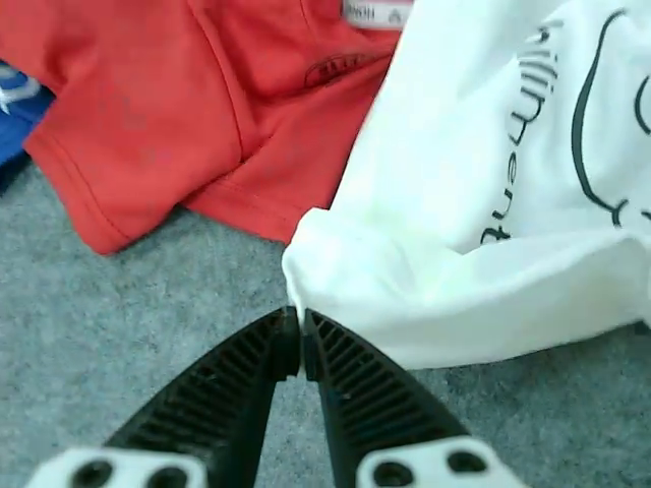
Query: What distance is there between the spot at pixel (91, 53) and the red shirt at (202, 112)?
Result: roughly 2.1 inches
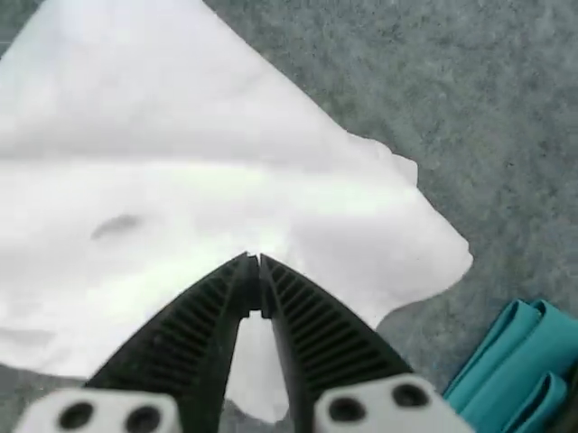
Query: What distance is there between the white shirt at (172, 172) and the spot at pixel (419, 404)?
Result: roughly 5.0 inches
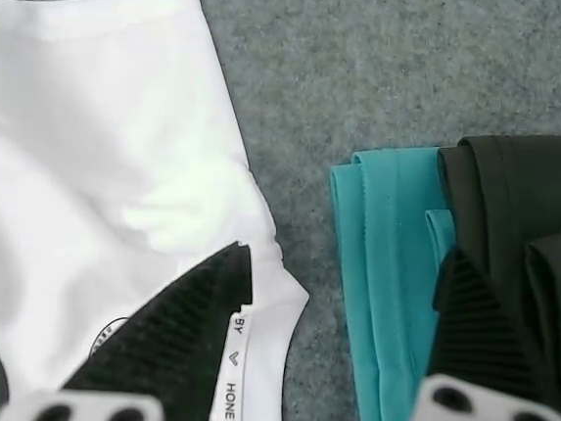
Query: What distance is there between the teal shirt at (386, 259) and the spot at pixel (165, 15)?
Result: roughly 5.5 inches
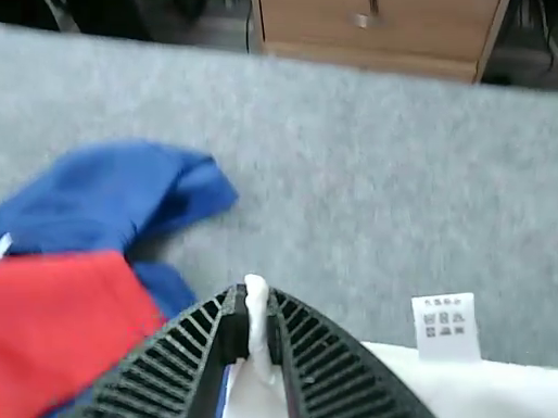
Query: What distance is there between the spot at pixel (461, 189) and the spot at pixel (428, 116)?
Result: roughly 2.6 inches
